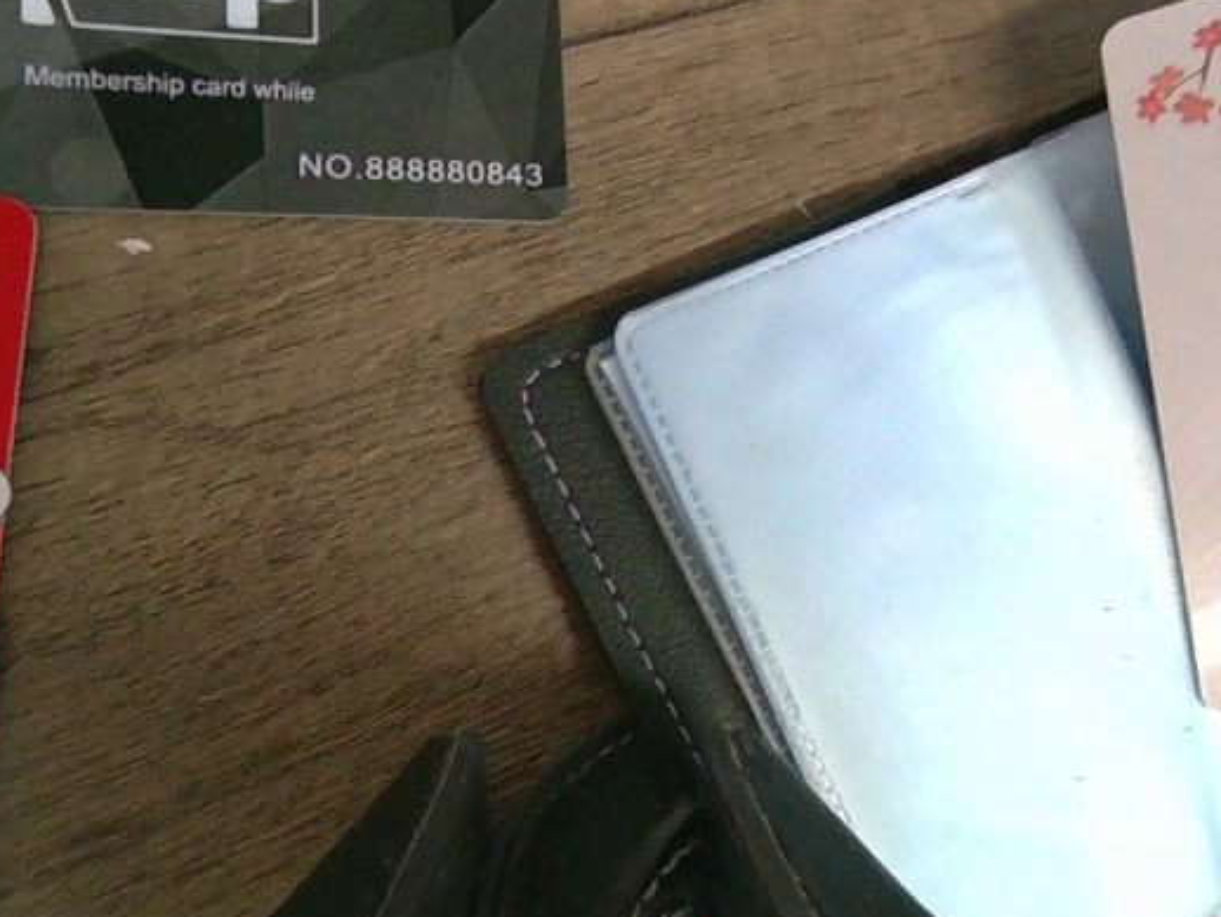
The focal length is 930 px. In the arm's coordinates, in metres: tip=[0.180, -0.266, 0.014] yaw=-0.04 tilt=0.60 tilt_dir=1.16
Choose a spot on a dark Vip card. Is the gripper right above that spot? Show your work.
Dark Vip card: pixel (168, 43)
Spot straight below the gripper: (595, 787)
Error right in the picture: about -0.046 m
Error up in the picture: about 0.078 m
Picture right, in the arm's axes = (cos(yaw), sin(yaw)) = (cos(-0.04), sin(-0.04)) = (0.999, -0.040)
Picture up, in the arm's axes = (-sin(yaw), cos(yaw)) = (0.040, 0.999)
Move = error right * picture right + error up * picture up = -0.046 * (0.999, -0.040) + 0.078 * (0.040, 0.999) = (-0.043, 0.080) m
Goal = tip + move = (0.180, -0.266) + (-0.043, 0.080) = (0.137, -0.186) m
Distance to move = sqrt((-0.043)^2 + 0.080^2) = 0.091 m
Lined up (within 0.02 m)? 0.091 >= 0.02, so no
